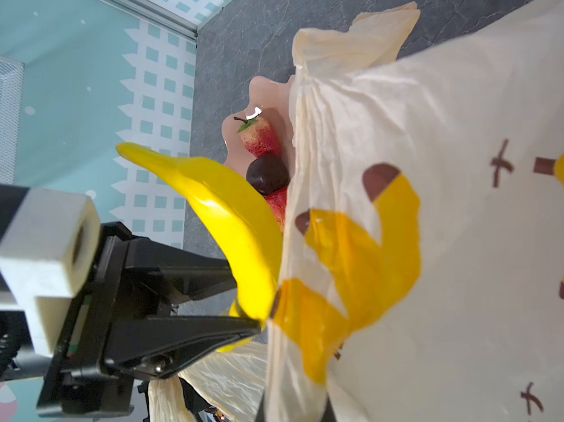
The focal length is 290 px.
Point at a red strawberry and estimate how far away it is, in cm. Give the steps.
Position in the image: (257, 133)
Opposite edges: (243, 143), (273, 129)
Size in the image = √((273 − 243)² + (143 − 129)²) = 33 px
Actual size ≈ 5.2 cm
Distance = focal length × actual size / size in the image = 290 × 5.2 / 33 = 45.7 cm
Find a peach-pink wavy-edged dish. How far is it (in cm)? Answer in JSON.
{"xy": [268, 92], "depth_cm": 43.2}
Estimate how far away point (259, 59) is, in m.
0.542
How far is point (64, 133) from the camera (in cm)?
63.4
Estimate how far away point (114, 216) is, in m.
0.704
